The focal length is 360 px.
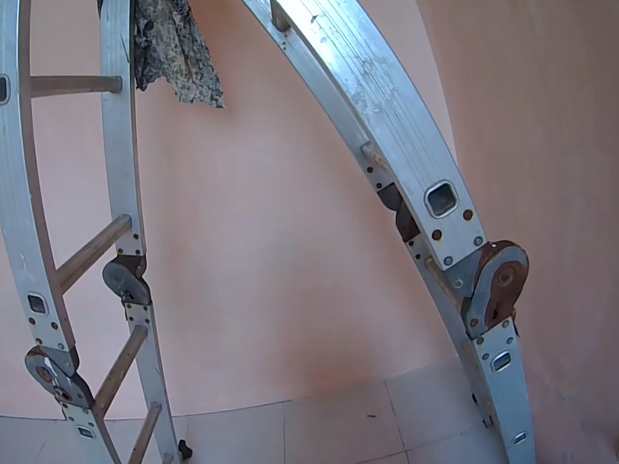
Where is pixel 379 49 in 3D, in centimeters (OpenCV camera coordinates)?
(6.8, -15.9, 28.8)

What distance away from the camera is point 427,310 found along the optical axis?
1.197 meters

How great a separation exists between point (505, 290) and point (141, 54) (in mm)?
692

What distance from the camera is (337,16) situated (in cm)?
27.4

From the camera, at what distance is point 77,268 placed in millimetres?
441

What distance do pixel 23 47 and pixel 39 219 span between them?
199 mm

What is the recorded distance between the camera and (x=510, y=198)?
0.775 m

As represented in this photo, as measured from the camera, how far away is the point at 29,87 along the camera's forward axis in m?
0.279

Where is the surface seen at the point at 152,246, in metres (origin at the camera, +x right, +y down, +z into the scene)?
(-0.457, 0.044, 0.988)

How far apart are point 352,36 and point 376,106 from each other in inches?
2.60

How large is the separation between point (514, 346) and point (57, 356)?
62.6 cm

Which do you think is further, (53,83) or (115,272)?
(115,272)

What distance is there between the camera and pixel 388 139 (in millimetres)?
318

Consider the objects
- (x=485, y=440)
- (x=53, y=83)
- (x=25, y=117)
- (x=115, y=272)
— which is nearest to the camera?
(x=25, y=117)

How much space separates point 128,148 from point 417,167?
505mm

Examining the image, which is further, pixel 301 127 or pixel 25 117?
pixel 301 127

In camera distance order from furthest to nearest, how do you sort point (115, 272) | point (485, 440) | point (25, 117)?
1. point (485, 440)
2. point (115, 272)
3. point (25, 117)

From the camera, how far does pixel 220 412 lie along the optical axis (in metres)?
1.263

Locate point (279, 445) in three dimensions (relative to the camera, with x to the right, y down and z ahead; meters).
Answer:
(-0.077, 0.734, 1.092)

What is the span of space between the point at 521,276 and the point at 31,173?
57.6cm

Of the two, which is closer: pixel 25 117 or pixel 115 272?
pixel 25 117

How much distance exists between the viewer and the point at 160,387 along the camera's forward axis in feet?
2.639

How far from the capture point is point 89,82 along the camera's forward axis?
1.397 ft
